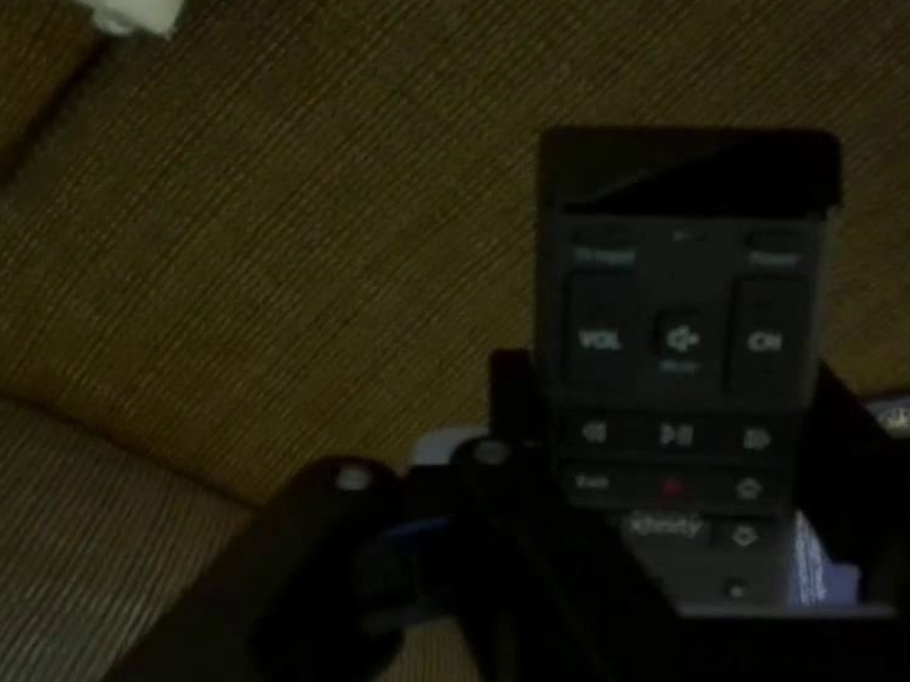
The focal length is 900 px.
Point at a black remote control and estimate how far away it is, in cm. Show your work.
Location: (682, 210)
Endpoints: (539, 369), (814, 375)
Apparent size = sqrt((814 - 539)**2 + (375 - 369)**2) = 275 px
Actual size ~ 4.2 cm
Depth = focal length * actual size / apparent size = 900 * 4.2 / 275 = 13.7 cm
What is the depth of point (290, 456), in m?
0.403
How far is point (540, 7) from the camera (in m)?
0.333
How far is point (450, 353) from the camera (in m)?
0.387
